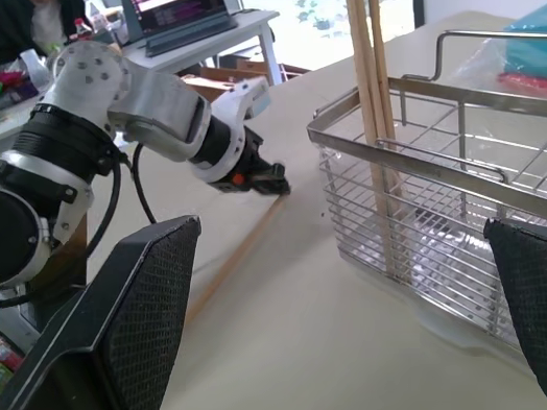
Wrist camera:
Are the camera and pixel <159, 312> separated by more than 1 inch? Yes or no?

yes

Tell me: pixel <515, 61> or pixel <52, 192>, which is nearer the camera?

pixel <52, 192>

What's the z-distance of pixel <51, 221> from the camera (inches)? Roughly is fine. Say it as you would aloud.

twelve inches

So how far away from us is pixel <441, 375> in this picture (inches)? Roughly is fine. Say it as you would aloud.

ten inches

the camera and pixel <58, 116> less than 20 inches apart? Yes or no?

yes

